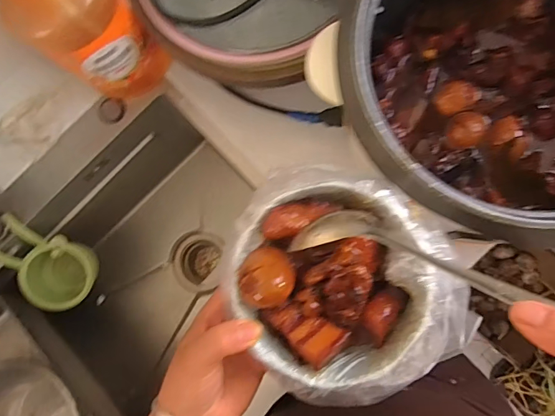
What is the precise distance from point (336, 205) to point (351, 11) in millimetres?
156

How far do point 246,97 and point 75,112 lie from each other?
0.260m

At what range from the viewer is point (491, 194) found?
0.399 meters

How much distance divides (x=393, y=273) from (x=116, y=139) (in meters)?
0.497

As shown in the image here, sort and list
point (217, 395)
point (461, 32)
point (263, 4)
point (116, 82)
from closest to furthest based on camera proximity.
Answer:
point (217, 395) → point (461, 32) → point (263, 4) → point (116, 82)

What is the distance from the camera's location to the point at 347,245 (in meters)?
0.290

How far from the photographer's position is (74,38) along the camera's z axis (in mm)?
495

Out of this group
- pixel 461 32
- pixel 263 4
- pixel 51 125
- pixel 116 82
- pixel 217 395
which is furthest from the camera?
pixel 51 125

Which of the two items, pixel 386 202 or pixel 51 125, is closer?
pixel 386 202

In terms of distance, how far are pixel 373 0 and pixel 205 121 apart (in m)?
0.315

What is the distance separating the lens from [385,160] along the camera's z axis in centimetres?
31.2

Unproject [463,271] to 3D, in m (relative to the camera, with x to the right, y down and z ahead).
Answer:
(0.090, 0.031, 0.194)

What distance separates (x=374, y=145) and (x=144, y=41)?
37.3cm

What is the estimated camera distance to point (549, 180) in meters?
0.390

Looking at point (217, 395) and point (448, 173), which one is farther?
point (448, 173)

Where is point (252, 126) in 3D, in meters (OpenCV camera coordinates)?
(-0.034, -0.116, 0.588)

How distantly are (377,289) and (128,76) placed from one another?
445 mm

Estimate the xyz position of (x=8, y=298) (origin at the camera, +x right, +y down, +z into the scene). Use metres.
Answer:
(-0.406, 0.137, 0.649)

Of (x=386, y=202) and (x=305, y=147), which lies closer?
(x=386, y=202)

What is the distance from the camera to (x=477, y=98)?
1.345ft

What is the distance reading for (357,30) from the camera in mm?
321

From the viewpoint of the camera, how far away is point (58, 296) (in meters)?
0.723

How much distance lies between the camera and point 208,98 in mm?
597
